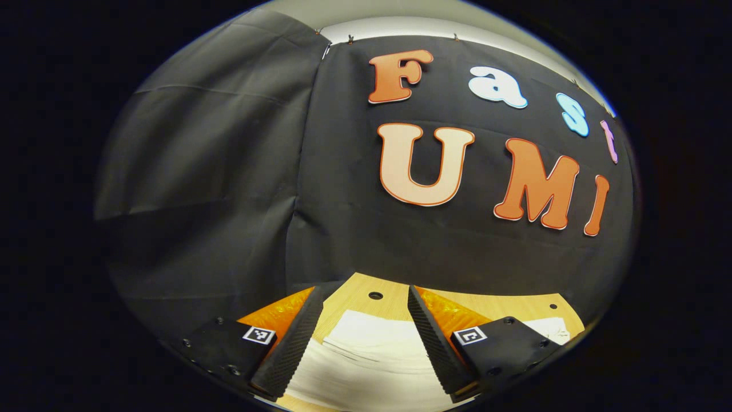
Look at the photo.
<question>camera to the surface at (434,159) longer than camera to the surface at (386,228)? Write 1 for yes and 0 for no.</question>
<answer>0</answer>
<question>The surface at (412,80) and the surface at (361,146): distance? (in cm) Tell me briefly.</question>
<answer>Straight line: 38.1 cm.</answer>
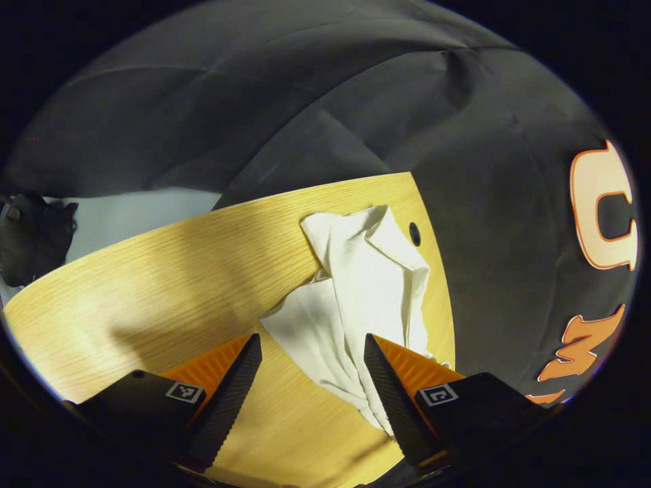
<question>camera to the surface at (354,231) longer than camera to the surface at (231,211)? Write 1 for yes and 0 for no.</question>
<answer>1</answer>
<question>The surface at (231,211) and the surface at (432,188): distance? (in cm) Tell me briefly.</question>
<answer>Straight line: 51.1 cm.</answer>
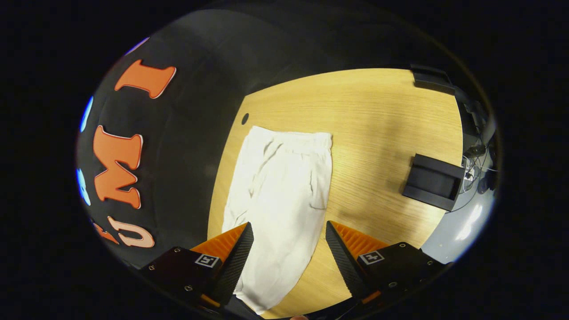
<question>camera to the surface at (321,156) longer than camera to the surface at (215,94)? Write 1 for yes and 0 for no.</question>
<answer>0</answer>
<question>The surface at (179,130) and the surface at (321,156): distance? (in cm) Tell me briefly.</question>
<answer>Straight line: 61.2 cm.</answer>
